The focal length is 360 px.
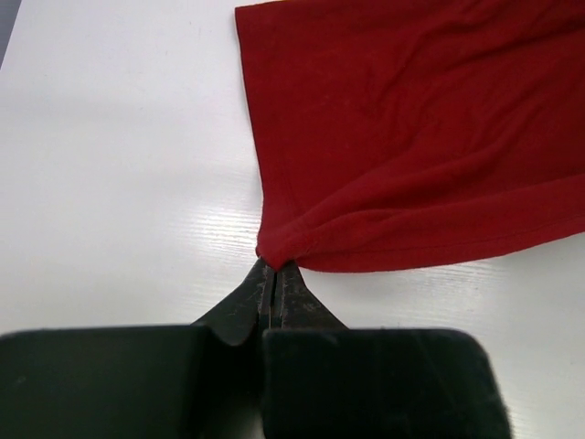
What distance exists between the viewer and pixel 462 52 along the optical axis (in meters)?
0.33

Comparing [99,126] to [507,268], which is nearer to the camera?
[507,268]

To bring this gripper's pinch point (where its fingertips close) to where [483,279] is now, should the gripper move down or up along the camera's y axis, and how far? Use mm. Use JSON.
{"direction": "down", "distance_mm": 31}

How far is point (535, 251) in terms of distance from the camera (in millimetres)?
309

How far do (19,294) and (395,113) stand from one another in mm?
379

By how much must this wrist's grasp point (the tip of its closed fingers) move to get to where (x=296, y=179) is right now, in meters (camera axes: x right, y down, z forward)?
(0.007, -0.056, 0.168)

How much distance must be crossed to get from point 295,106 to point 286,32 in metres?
0.07

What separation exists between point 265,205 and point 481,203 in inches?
7.10

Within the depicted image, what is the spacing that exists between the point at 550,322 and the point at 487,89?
0.695 ft

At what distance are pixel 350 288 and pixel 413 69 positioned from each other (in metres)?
0.21

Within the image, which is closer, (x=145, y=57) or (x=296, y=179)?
(x=296, y=179)

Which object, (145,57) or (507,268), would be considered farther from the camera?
(145,57)

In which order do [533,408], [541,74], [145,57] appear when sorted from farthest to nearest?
[145,57] → [541,74] → [533,408]

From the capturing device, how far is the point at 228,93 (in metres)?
0.35

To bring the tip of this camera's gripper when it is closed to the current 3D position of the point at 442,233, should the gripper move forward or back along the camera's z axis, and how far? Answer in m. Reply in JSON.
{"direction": "forward", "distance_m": 0.139}

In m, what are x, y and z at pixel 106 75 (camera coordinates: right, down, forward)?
(-0.189, -0.149, 0.355)

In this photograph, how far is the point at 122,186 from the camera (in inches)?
13.19

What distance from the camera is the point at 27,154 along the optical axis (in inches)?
13.55

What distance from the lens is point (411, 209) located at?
0.949 ft

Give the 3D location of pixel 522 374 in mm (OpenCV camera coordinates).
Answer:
(189, 124, 293)

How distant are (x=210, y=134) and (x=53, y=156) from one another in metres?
0.15

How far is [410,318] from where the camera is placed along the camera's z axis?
11.98 inches

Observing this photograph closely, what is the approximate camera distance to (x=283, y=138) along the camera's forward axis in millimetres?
329

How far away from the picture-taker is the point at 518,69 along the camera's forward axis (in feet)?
1.07

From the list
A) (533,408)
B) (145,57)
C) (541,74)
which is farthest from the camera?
(145,57)

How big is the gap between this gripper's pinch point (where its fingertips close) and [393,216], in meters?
0.16

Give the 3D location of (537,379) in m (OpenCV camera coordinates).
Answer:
(0.201, 0.128, 0.292)
